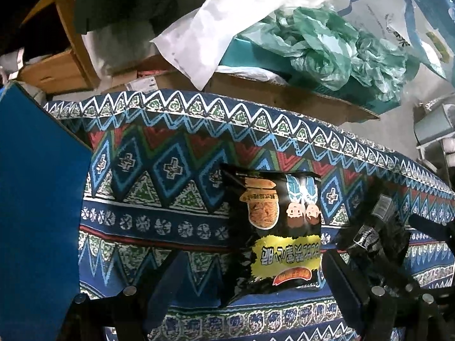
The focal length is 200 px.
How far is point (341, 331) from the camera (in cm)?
17.5
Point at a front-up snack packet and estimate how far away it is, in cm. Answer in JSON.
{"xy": [275, 211], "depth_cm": 13.1}
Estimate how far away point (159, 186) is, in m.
0.126
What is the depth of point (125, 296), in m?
0.064
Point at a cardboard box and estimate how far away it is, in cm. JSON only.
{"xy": [333, 111], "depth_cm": 32.3}
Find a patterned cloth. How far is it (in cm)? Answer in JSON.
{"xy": [152, 199], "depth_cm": 12.3}
